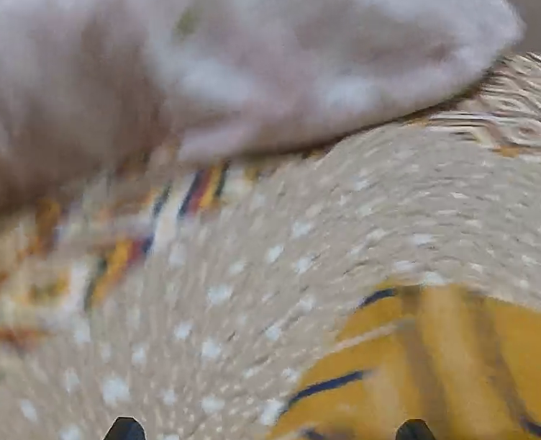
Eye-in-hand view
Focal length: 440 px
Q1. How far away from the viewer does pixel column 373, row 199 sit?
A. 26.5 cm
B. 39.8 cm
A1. B.

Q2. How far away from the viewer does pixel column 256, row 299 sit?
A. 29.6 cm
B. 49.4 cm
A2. A.

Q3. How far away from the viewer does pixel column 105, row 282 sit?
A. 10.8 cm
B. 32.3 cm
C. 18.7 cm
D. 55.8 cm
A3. B.

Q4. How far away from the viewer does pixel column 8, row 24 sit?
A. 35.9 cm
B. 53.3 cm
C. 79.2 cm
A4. A.

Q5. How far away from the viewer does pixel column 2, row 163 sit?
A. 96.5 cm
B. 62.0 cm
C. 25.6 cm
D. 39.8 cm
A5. D.

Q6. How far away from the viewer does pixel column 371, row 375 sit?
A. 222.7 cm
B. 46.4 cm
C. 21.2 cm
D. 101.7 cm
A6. C.

